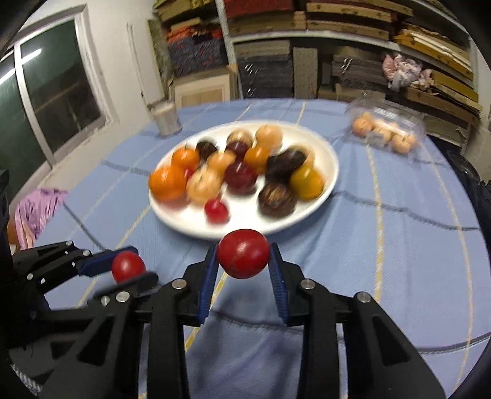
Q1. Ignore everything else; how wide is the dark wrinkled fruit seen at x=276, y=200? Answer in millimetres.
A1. 40

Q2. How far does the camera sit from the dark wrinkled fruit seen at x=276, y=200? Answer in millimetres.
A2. 191

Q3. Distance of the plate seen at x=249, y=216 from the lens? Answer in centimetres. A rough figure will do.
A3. 21

